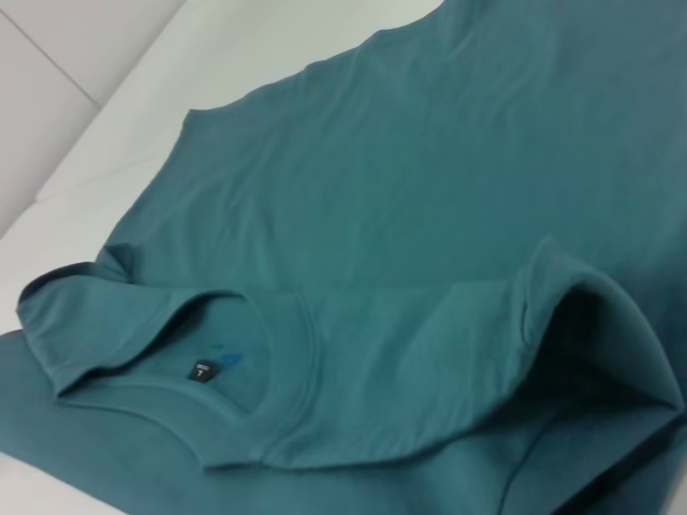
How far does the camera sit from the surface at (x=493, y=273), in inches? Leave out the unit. 12.5
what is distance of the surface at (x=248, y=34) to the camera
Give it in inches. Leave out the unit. 32.9
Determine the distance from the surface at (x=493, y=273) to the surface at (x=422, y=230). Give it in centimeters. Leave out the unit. 6.0
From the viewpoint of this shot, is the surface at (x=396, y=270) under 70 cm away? yep
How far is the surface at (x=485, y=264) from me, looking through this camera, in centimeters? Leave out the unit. 32.4
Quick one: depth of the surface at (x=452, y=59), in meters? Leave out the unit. 0.460
